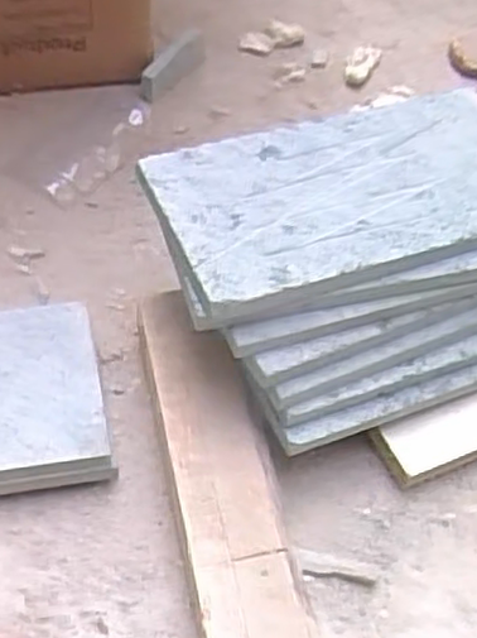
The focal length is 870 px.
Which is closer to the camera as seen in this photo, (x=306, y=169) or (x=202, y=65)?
(x=306, y=169)

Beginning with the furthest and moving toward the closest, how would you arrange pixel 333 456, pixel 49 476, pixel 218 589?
pixel 333 456 > pixel 49 476 > pixel 218 589

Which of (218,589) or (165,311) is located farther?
(165,311)

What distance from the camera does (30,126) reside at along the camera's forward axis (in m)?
0.60

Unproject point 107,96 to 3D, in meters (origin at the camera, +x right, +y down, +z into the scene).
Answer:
(-0.094, -0.158, 0.627)

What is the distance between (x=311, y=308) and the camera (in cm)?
41.2

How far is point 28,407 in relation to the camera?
1.438ft

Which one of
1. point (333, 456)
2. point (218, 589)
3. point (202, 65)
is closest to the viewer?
point (218, 589)

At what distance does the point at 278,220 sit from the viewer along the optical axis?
41.9 centimetres

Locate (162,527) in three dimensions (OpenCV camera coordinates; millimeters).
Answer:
(-40, 108, 442)

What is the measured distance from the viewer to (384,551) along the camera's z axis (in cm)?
44.5

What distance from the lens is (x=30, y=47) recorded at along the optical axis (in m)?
0.59

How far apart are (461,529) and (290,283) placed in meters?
0.17

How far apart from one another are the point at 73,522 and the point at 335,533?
0.446 ft

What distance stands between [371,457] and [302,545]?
0.06 metres

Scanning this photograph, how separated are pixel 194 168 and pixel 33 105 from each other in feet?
0.77

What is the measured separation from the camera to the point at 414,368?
17.61 inches

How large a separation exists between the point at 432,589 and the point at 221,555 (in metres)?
0.12

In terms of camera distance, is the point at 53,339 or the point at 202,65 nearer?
the point at 53,339

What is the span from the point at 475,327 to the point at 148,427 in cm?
18.1

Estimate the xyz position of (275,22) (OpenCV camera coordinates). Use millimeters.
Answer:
(27, -224, 682)

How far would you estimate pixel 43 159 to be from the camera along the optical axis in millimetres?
581

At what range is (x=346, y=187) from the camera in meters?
0.44
